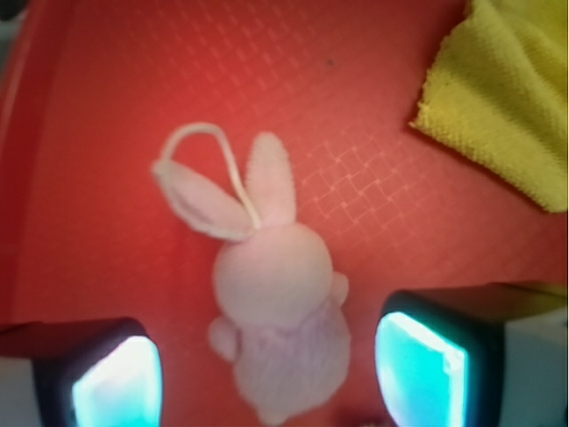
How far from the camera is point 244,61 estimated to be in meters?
0.12

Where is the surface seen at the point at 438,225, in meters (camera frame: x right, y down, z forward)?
(0.068, 0.003, 0.116)

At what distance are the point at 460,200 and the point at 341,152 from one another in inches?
2.05

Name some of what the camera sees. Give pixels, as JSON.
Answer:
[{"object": "bunny", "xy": [276, 307]}]

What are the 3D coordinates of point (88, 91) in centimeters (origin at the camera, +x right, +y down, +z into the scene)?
(-8.2, -5.7, 12.7)

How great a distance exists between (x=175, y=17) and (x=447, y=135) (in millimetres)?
126

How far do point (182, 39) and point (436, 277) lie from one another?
14.7cm

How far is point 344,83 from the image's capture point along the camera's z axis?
0.391 feet

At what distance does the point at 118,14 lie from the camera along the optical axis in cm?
12.6

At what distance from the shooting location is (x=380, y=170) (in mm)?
118

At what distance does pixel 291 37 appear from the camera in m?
0.12

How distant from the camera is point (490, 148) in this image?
0.11 metres

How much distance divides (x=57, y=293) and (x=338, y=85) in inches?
6.08

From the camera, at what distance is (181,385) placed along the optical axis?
4.89 inches

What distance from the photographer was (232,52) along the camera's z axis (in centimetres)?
12.2
